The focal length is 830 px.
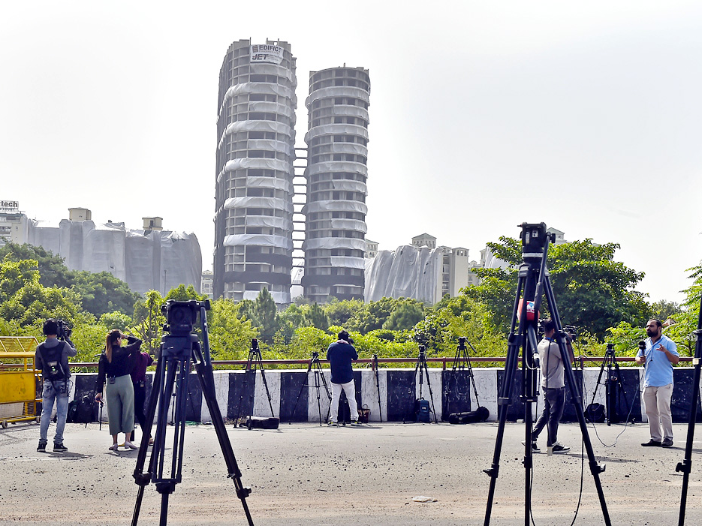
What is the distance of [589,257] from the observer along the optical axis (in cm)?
6112

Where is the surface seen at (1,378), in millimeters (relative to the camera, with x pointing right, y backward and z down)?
(-6618, -15586, 2192)

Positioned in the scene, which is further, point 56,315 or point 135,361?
point 56,315

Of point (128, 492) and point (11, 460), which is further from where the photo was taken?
point (11, 460)

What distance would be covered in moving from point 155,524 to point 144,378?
215 inches

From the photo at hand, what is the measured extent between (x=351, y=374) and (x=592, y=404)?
4.36m

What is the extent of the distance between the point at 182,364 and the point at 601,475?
5.36 meters

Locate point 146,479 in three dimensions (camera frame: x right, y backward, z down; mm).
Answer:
(-1231, -4953, 1303)

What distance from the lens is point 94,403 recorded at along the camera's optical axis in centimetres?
1540

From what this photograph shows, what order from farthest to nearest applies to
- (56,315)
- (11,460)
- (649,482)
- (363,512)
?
(56,315) → (11,460) → (649,482) → (363,512)

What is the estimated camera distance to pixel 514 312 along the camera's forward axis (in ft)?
17.1

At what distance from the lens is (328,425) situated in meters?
14.9

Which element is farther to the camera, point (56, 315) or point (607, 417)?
point (56, 315)

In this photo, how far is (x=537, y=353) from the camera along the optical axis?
206 inches

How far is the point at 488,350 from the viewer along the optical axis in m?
50.0

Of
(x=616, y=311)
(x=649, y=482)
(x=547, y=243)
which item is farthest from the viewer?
(x=616, y=311)

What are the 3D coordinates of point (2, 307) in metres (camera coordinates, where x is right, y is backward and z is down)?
(-28.93, -68.27, 3.68)

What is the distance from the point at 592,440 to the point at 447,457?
9.08ft

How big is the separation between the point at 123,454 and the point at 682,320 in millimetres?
25112

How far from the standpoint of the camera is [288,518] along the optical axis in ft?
21.4

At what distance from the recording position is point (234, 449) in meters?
11.1

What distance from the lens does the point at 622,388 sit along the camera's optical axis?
1483cm

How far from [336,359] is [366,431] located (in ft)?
5.51
